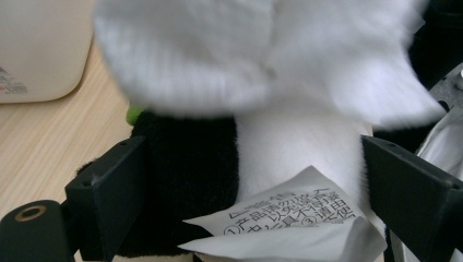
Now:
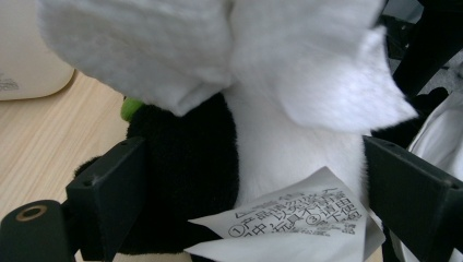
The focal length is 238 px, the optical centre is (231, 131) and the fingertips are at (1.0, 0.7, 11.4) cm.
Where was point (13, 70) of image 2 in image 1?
[24, 74]
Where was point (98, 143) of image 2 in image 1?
[105, 148]
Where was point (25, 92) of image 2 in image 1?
[33, 95]
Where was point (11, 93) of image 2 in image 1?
[19, 96]
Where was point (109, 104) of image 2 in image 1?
[116, 109]
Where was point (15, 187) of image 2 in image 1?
[21, 190]
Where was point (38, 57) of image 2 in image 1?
[49, 62]
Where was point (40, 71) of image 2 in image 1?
[50, 76]
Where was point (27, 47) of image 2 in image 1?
[39, 52]
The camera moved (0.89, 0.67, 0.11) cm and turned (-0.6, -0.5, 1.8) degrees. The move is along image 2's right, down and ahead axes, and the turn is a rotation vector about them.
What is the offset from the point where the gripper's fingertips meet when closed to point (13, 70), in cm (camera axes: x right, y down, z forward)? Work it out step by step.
In image 1: (24, 74)
Lens distortion: small
Without the rotation = (24, 74) rotated by (0.6, 0.5, -1.8) degrees = (25, 78)
Parallax in x = 25 - 13 = 12 px
Pixels from centre = 25 - 231 = -206 px
Depth = (focal length * move right - pixels from centre * move ahead) / parallax = (238 * 0.89 - (-206) * 0.11) / 12 = (211.82 - (-22.66)) / 12 = 234.48 / 12 = 19.5 cm
Right of the camera ~ -18.0 cm
Down from the camera ~ -5.1 cm
From the fingertips = (right, down, depth) - fingertips = (-18.0, -5.1, 19.5) - (1.0, 0.7, 11.4) = (-19.0, -5.8, 8.1) cm
Between the fingers? no
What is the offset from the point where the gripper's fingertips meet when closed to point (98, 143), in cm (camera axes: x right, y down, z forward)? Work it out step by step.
In image 1: (105, 148)
Lens distortion: small
Without the rotation = (105, 148) rotated by (0.6, 0.5, -1.8) degrees = (108, 149)
Parallax in x = 108 - 98 = 10 px
Pixels from centre = 108 - 231 = -123 px
Depth = (focal length * move right - pixels from centre * move ahead) / parallax = (238 * 0.89 - (-123) * 0.11) / 10 = (211.82 - (-13.53)) / 10 = 225.35 / 10 = 22.5 cm
Right of the camera = (x - centre x) * depth / focal length = (98 - 231) * 22.5 / 238 = -12.6 cm
Down from the camera = (y - centre y) * depth / focal length = (143 - 131) * 22.5 / 238 = 1.1 cm
From the fingertips = (right, down, depth) - fingertips = (-12.6, 1.1, 22.5) - (1.0, 0.7, 11.4) = (-13.6, 0.4, 11.1) cm
Between the fingers? no
